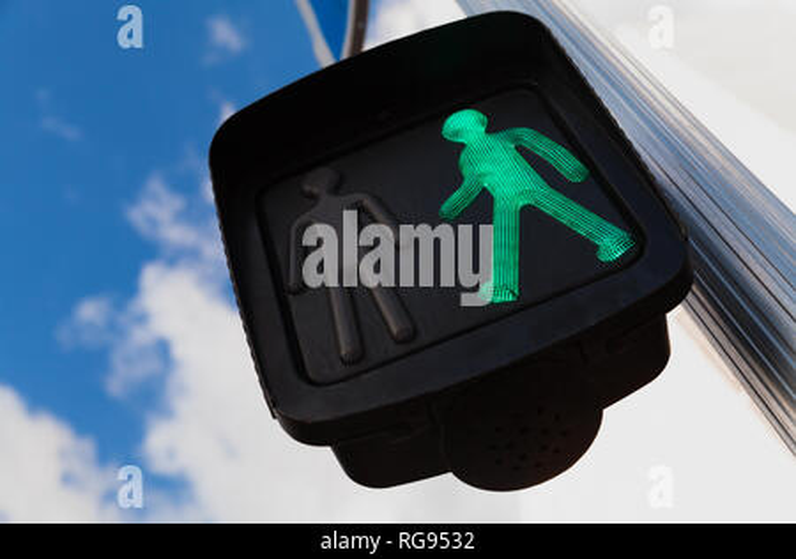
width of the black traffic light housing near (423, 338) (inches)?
12.6 in

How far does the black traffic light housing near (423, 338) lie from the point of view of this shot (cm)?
82.9 cm

